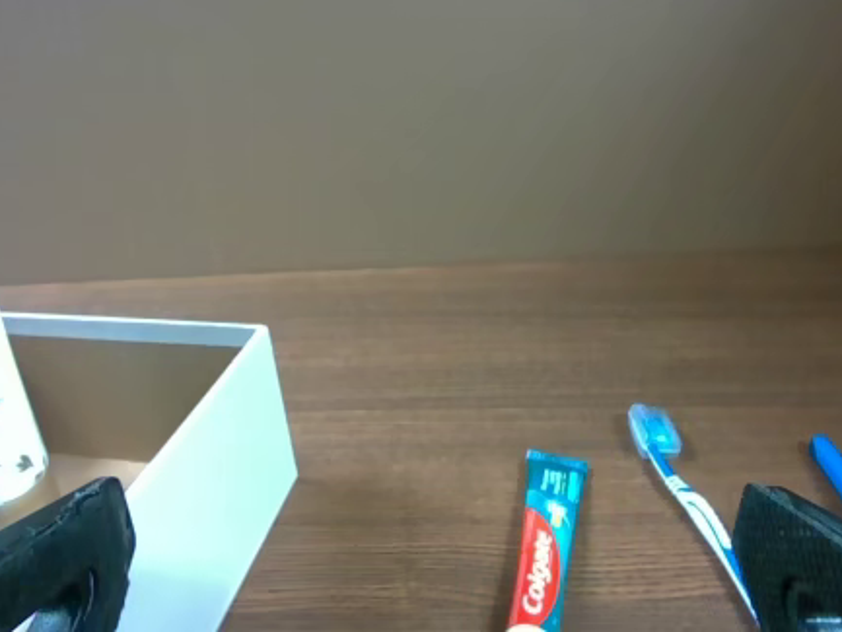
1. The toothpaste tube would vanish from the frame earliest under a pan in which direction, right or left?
Left
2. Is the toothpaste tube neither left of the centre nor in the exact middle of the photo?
Yes
